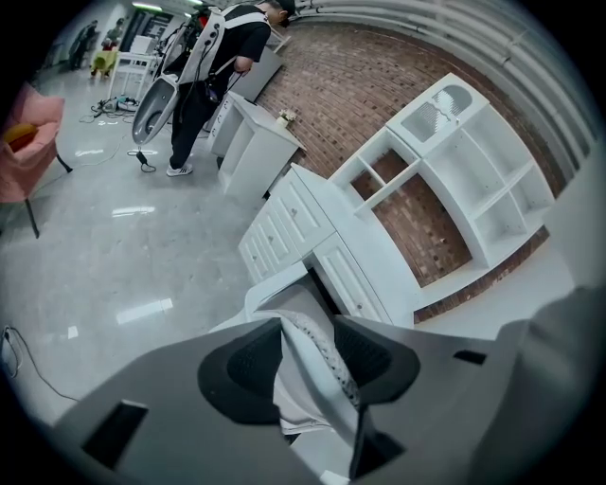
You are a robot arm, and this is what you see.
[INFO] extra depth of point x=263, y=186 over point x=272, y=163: 197mm.
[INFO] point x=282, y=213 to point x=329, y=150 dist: 890mm.
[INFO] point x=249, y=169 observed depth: 1110mm.
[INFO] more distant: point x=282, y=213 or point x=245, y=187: Point x=245, y=187.
